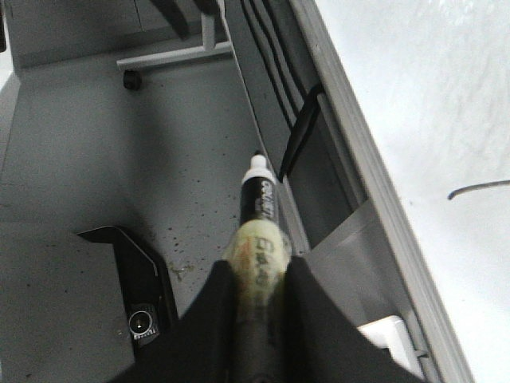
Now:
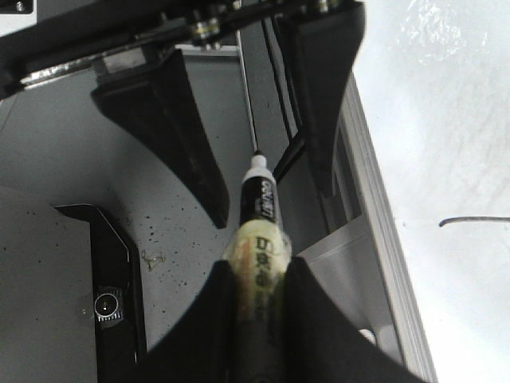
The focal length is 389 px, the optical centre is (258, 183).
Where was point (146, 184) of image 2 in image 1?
[163, 196]
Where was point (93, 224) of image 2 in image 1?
[116, 245]
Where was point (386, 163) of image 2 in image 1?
[382, 140]
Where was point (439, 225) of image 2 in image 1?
[448, 198]
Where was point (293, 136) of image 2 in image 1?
[293, 124]
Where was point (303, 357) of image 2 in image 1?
on the gripper
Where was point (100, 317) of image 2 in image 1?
[136, 335]
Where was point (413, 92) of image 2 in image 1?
[399, 57]
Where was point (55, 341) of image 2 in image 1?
[93, 366]
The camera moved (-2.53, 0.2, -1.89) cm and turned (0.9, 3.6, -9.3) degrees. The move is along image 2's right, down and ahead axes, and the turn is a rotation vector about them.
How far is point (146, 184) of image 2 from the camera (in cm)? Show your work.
In image 1: (163, 196)
Lens distortion: small
Corrected for the turn = (163, 196) rotated by (-0.9, -3.6, 9.3) degrees = (135, 185)
Shift in x = 135 - 146 = -11 px
Pixels from centre = 135 - 258 = -123 px
Depth = (focal length · move right - pixels from centre · move ahead) / shift = (389 · (-2.53) - (-123) · (-1.89)) / (-11) = (-984.17 - 232.47) / (-11) = -1216.64 / (-11) = 110.6 cm
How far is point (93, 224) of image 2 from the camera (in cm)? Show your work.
In image 1: (116, 245)
Lens distortion: small
Corrected for the turn = (116, 245) rotated by (-0.9, -3.6, 9.3) degrees = (78, 226)
Shift in x = 78 - 93 = -15 px
Pixels from centre = 78 - 258 = -180 px
Depth = (focal length · move right - pixels from centre · move ahead) / shift = (389 · (-2.53) - (-180) · (-1.89)) / (-15) = (-984.17 - 340.2) / (-15) = -1324.37 / (-15) = 88.3 cm
